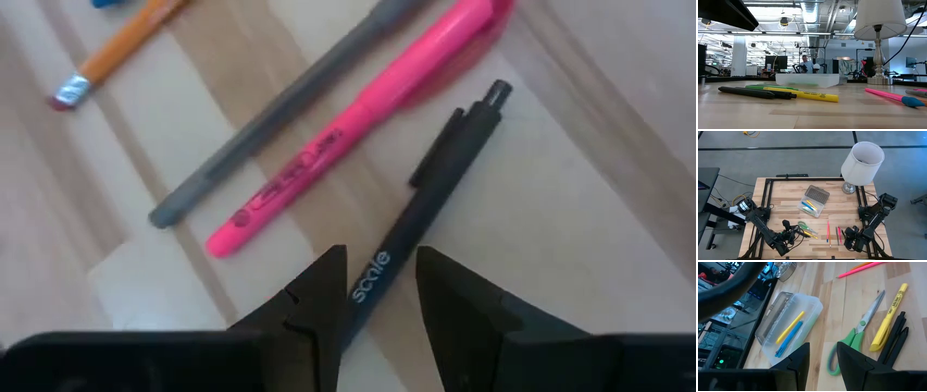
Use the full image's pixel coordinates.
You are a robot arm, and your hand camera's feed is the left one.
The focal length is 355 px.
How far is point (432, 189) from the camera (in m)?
0.111
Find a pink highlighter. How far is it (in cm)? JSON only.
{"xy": [359, 137], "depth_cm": 12.1}
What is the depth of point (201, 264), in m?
0.135
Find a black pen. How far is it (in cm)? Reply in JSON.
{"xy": [419, 235], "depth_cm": 11.3}
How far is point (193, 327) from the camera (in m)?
0.135
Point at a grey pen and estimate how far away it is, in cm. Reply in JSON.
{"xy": [272, 115], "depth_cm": 13.0}
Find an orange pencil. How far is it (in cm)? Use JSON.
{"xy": [114, 54], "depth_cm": 14.2}
